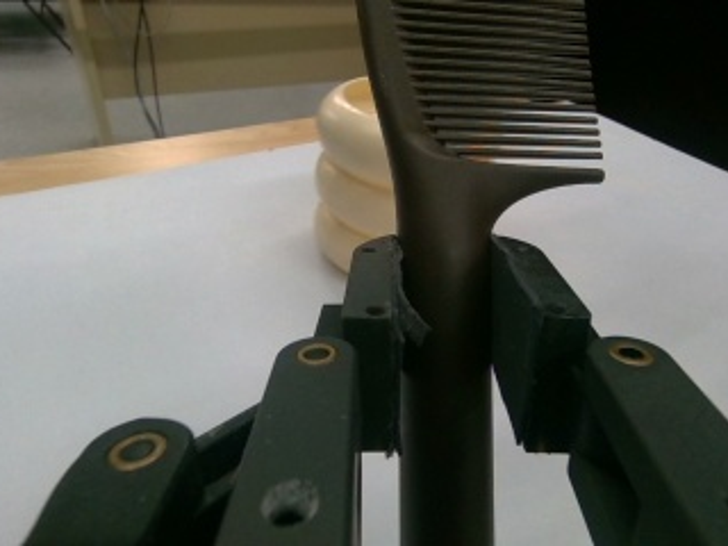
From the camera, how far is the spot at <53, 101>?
Approximately 2.229 m.
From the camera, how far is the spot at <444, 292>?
Approximately 0.086 m.
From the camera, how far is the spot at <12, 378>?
Approximately 0.228 m.
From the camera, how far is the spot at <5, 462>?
Approximately 0.197 m.
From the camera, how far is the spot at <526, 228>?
Approximately 0.361 m.
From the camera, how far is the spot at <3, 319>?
Approximately 0.256 m.
